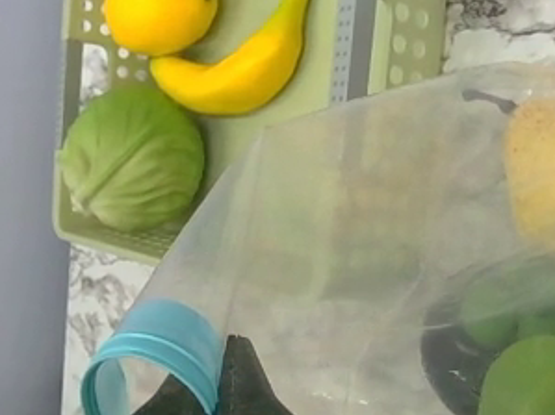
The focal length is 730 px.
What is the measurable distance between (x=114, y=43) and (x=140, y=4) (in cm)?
6.8

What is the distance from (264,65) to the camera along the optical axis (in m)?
0.444

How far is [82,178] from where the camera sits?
1.600 ft

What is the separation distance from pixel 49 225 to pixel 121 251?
306mm

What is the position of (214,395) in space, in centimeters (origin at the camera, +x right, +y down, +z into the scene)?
(-0.9, 2.8, 10.7)

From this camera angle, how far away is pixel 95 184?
48.4cm

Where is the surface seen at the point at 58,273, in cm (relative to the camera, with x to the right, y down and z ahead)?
(-22.9, 6.9, 75.1)

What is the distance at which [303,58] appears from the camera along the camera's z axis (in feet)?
1.492

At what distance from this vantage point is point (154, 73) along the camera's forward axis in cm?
52.2

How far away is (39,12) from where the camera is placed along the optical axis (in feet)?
2.350

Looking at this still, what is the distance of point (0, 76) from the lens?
69.7 cm

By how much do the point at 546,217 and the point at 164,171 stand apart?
276mm

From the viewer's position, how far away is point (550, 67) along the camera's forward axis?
332 mm

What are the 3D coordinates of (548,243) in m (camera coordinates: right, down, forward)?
(0.102, 0.014, 0.276)

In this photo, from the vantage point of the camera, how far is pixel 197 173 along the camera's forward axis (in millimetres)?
511
